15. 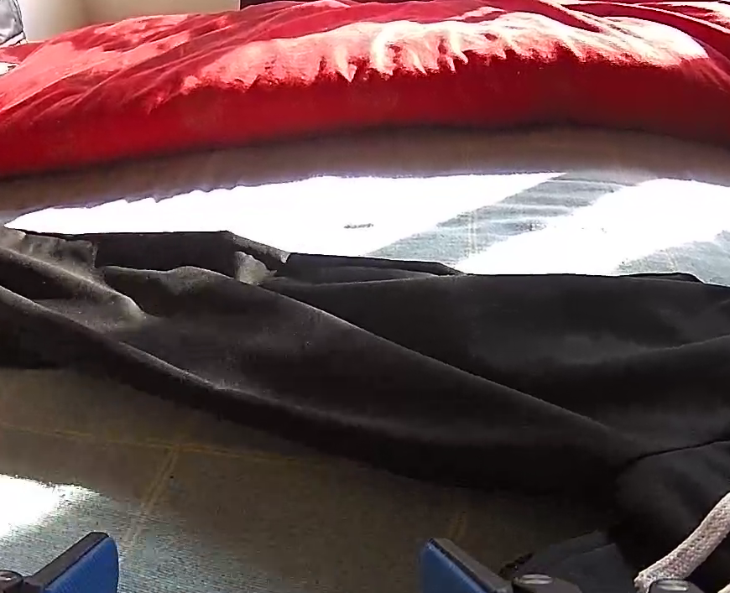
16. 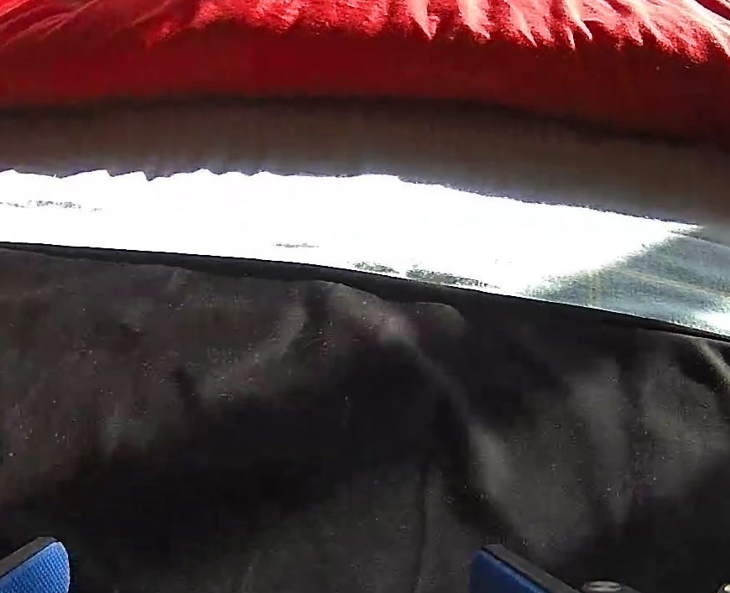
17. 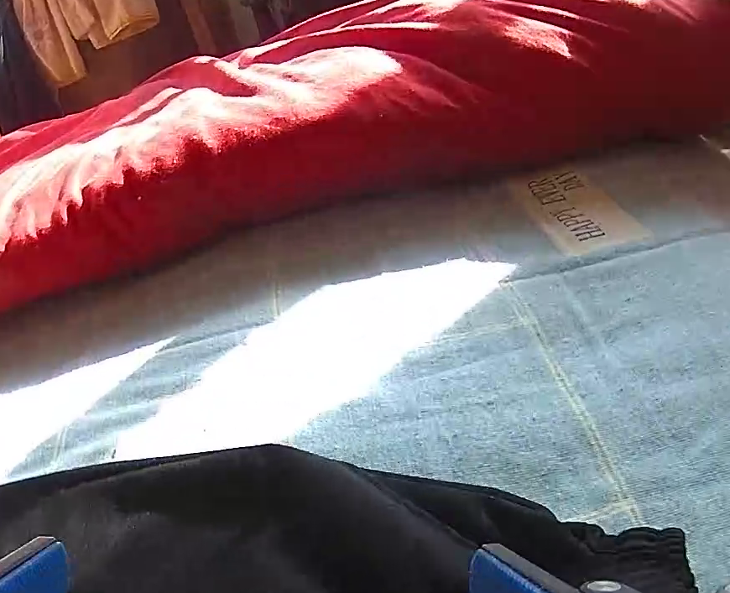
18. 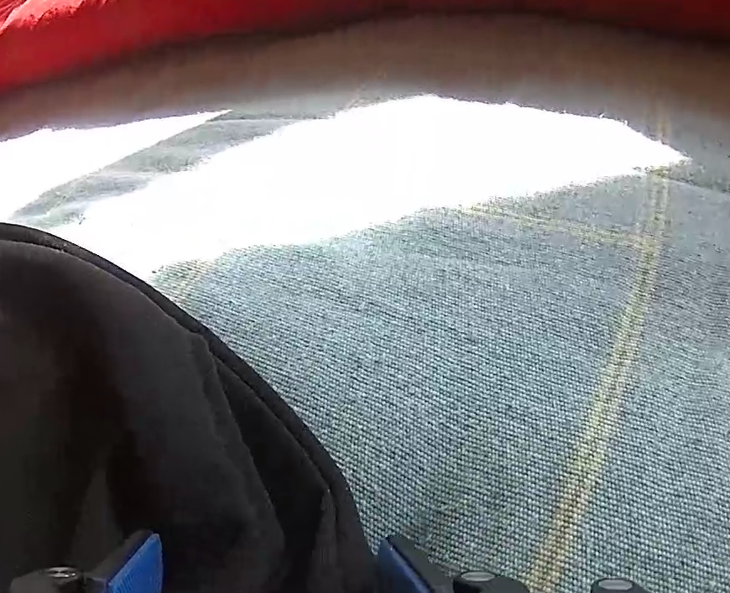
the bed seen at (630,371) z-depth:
17.1 centimetres.
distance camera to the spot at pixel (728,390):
15.9 centimetres.
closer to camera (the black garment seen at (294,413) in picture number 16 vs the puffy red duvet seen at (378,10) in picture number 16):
The black garment.
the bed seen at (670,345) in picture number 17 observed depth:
34.4 centimetres.
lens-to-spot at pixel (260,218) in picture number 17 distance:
53.6 centimetres.
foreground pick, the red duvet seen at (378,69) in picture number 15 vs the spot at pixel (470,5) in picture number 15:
The red duvet seen at (378,69) in picture number 15.
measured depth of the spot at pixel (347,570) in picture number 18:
12.3 centimetres.
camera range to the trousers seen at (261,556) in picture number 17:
25.8 centimetres.
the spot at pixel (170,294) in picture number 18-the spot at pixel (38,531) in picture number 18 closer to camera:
The spot at pixel (38,531) in picture number 18.
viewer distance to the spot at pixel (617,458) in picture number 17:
28.6 centimetres.
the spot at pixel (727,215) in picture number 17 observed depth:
45.6 centimetres.
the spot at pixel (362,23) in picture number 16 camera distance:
47.8 centimetres.
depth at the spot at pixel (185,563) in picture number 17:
26.4 centimetres.
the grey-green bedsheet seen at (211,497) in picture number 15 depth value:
30.4 centimetres.
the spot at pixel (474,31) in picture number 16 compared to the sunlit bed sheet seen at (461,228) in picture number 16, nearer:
The sunlit bed sheet seen at (461,228) in picture number 16.
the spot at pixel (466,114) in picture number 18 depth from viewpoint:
29.3 centimetres.
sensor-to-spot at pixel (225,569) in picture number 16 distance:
22.8 centimetres.
